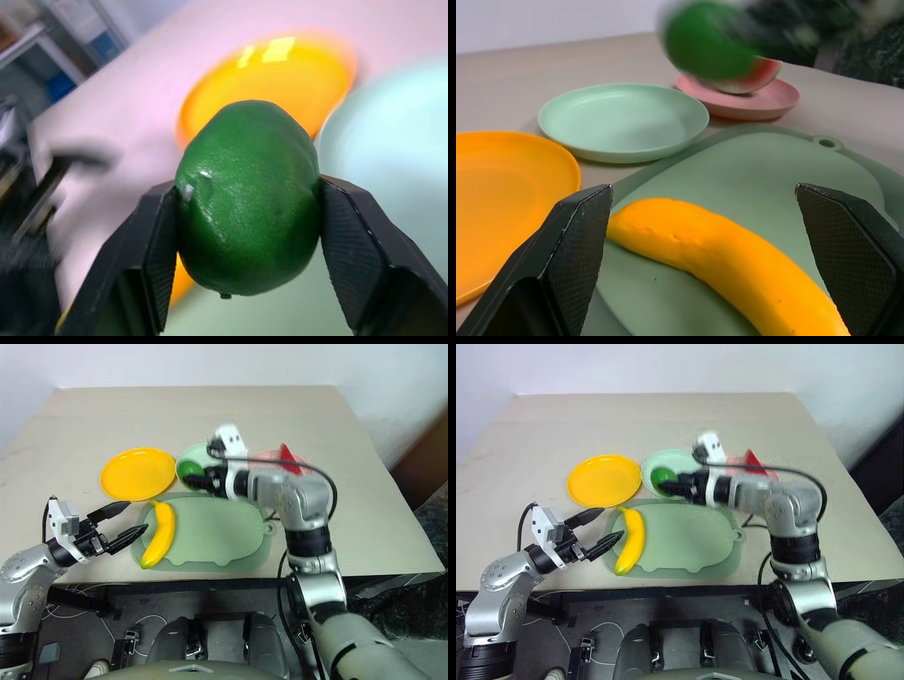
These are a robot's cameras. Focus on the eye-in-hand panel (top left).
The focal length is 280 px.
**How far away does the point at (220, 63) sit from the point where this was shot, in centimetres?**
around 38.7 cm

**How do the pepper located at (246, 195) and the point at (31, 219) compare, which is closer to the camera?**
the pepper located at (246, 195)

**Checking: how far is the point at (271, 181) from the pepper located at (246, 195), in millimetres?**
around 8 mm

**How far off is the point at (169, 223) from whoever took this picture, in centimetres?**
around 7.8 cm

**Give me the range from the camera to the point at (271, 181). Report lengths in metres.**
around 0.079 m

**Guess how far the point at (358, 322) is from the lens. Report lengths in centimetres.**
around 6.8 cm

